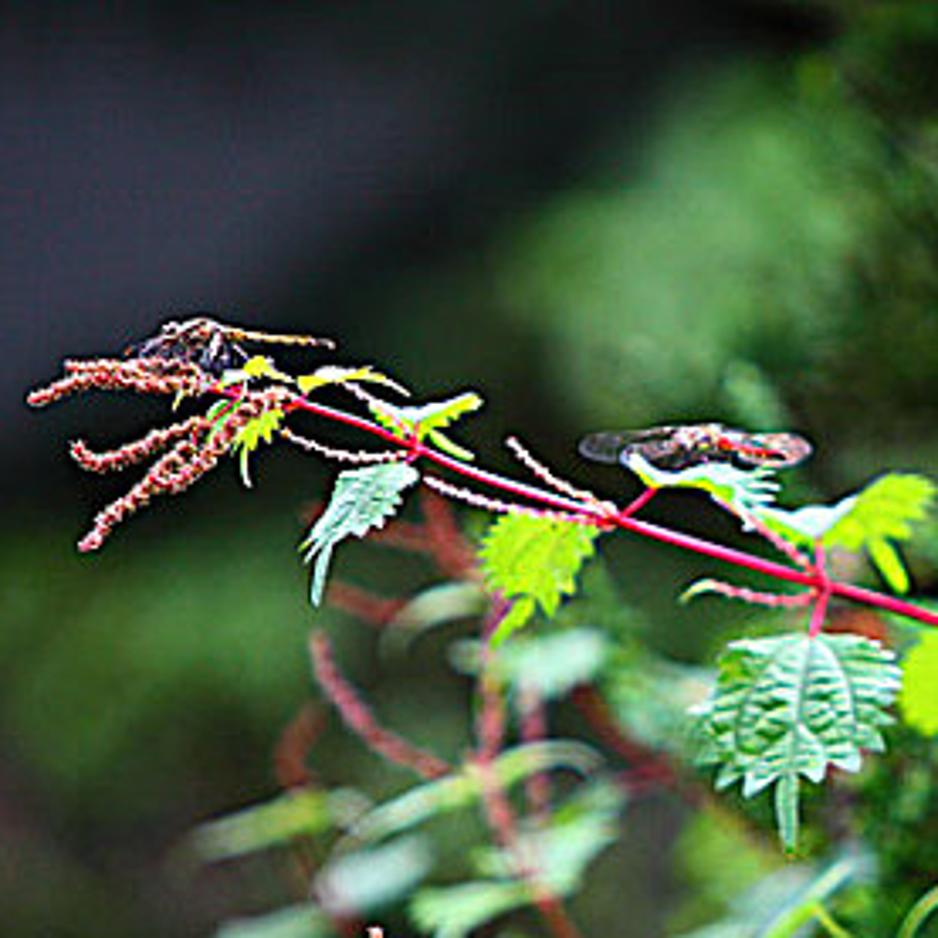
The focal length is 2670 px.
[request] What is the depth value of the red stem at (817, 580)?
[reply] It's roughly 0.540 m from the lens.
[request] Looking at the serrated leaf at (797, 712), how wide is it?
[reply] Probably around 0.040 m.
[request] Give me the depth of the serrated leaf at (797, 712).
[reply] Roughly 0.518 m from the viewpoint.
